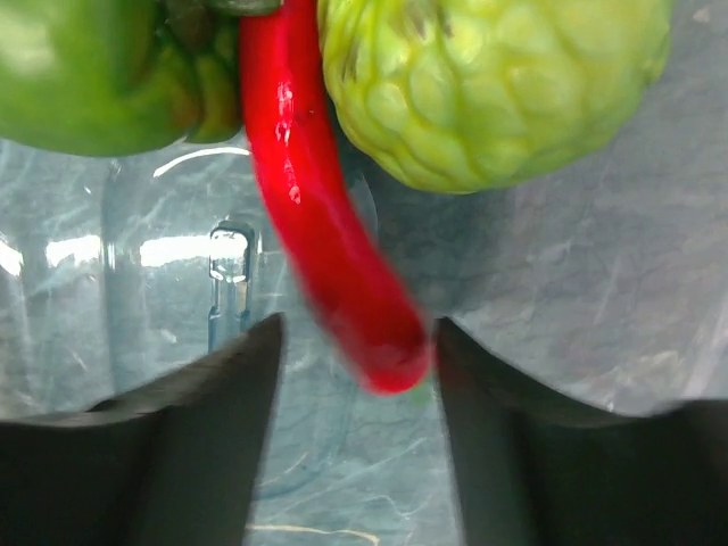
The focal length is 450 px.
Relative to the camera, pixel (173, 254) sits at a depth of 6 in.
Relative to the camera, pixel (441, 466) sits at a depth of 8 in.
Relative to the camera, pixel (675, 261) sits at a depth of 7 in.
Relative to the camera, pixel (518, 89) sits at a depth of 3 in.
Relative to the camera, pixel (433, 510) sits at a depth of 9 in.
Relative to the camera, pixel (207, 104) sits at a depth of 4 in.
